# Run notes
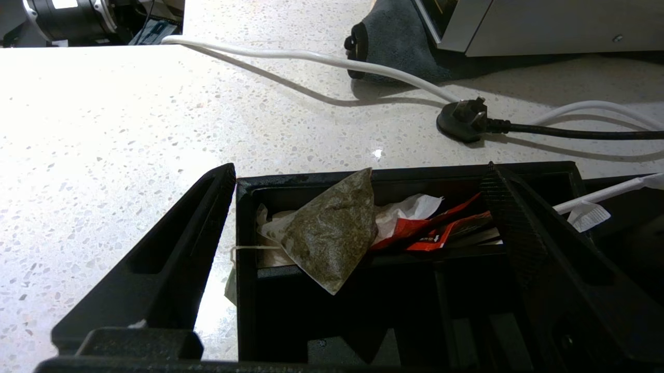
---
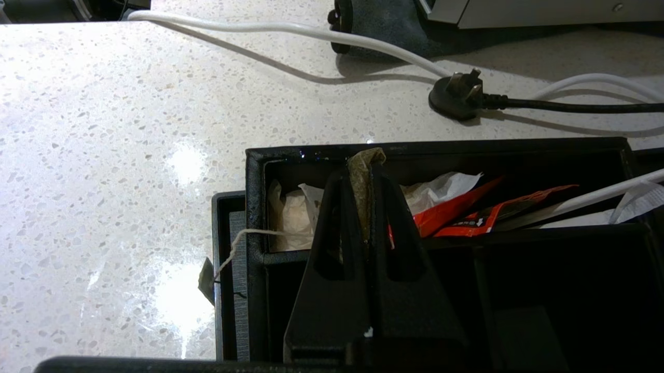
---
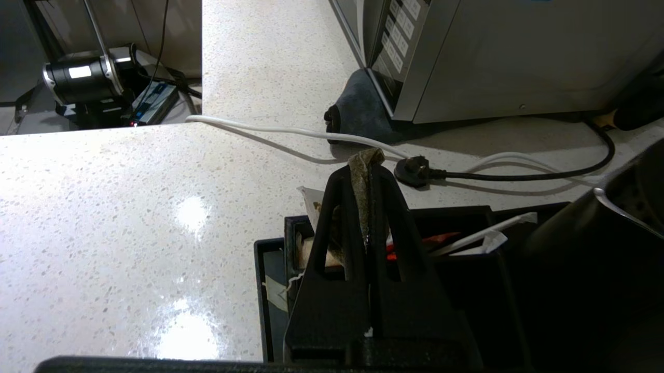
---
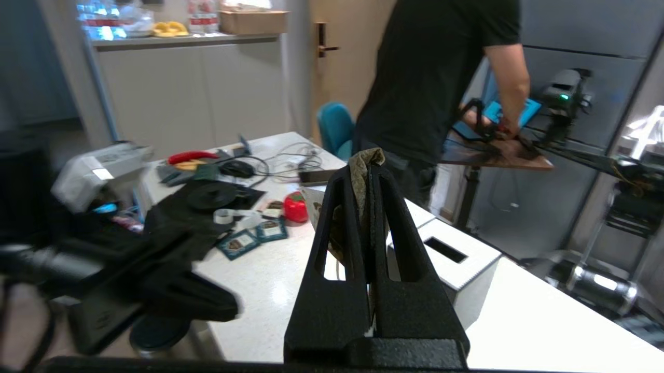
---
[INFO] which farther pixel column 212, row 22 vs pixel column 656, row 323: pixel column 212, row 22
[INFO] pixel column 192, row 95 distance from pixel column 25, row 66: 2.233 metres
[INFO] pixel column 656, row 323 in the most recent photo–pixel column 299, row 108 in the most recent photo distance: 2.429 metres
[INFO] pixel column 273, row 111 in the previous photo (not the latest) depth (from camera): 0.435 metres
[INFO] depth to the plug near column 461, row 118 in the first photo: 0.270 metres
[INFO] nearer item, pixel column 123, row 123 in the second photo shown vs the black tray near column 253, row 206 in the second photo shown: the black tray near column 253, row 206 in the second photo shown
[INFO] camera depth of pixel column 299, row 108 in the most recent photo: 2.742 metres
